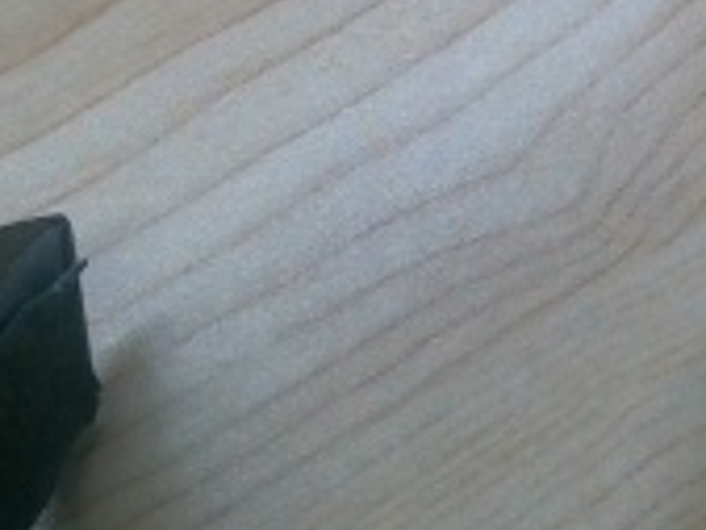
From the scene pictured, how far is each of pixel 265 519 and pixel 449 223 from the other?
0.041 meters

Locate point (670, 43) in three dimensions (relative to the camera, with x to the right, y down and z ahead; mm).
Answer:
(43, -30, 119)

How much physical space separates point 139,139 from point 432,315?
0.044 metres

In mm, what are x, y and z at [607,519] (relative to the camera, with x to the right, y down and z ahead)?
(27, 27, 94)

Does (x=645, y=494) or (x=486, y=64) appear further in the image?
(x=486, y=64)

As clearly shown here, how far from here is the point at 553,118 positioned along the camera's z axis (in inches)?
4.53

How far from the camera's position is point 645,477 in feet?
0.313

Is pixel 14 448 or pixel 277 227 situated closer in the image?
pixel 14 448

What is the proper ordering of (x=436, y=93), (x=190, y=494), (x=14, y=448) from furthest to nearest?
1. (x=436, y=93)
2. (x=190, y=494)
3. (x=14, y=448)

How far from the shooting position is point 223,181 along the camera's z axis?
114 mm

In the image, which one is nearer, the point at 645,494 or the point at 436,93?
the point at 645,494

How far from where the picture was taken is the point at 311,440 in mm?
99

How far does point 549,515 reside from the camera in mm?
94

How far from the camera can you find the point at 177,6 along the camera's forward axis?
4.95 inches

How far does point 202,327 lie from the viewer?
10.6cm

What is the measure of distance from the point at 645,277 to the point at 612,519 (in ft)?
0.094

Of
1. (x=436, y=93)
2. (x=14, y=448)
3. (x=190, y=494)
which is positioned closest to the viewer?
(x=14, y=448)

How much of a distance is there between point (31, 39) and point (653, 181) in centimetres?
8.4

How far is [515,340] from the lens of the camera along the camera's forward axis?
10.3 centimetres

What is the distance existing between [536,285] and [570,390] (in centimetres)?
1.3

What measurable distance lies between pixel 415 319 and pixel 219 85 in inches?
1.63

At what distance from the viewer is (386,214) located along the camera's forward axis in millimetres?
111

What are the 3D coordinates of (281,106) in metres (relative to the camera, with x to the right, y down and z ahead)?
(-0.009, -0.020, 0.118)
